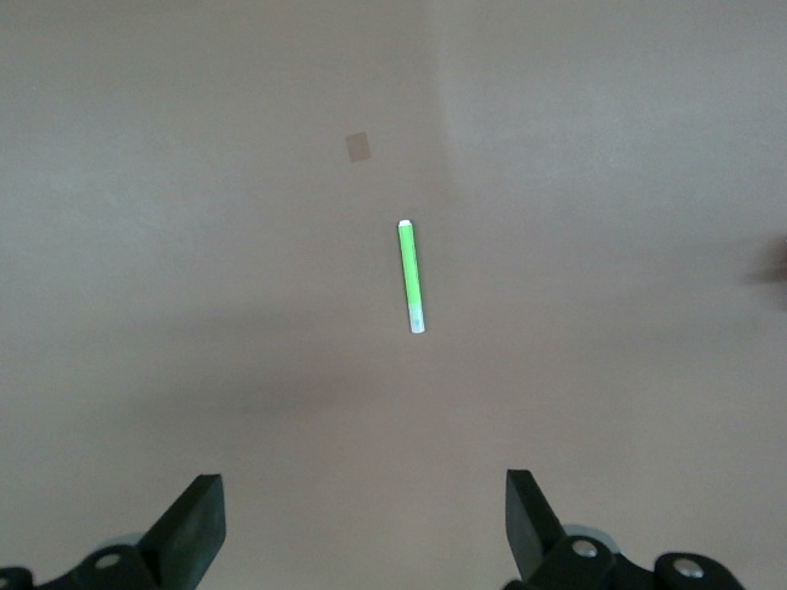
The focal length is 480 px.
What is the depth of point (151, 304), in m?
0.575
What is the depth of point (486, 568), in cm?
62.9
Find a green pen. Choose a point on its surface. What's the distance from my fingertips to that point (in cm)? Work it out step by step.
Where the fingertips would meet: pixel (367, 480), depth ≈ 16.4 cm
Green pen: pixel (412, 275), depth ≈ 55.9 cm
Ahead = object depth − fingertip depth = 55.9 − 16.4 = 39.5 cm
Right of the fingertips ≈ 2.8 cm
Down from the fingertips ≈ -9.1 cm
Straight-line distance = √(ahead² + right² + down²) = √(39.5² + 2.8² + (-9.1)²) = 40.6 cm
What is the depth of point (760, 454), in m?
0.594
